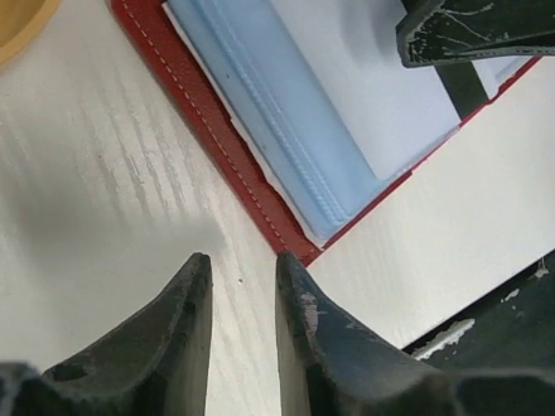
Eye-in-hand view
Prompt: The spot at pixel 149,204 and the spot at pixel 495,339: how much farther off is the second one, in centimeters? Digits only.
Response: 7.1

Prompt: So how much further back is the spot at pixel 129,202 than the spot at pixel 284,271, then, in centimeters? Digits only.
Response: 3.0

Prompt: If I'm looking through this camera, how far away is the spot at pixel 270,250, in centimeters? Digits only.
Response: 18.0

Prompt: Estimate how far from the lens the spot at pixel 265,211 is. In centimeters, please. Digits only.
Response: 17.5

